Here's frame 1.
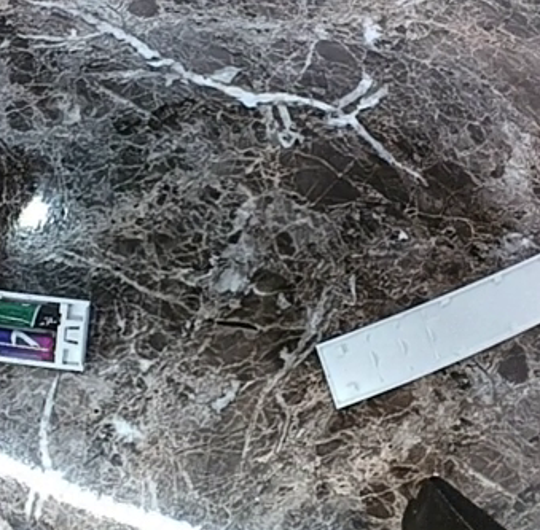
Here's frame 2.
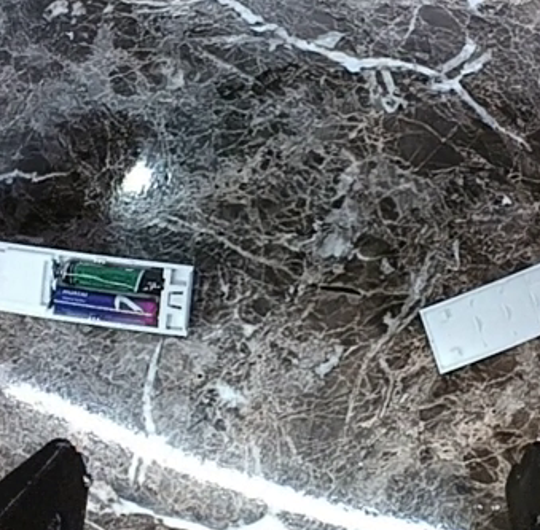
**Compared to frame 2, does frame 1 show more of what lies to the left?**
no

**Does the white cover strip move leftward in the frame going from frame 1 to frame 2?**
no

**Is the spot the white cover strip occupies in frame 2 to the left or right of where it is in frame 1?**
right

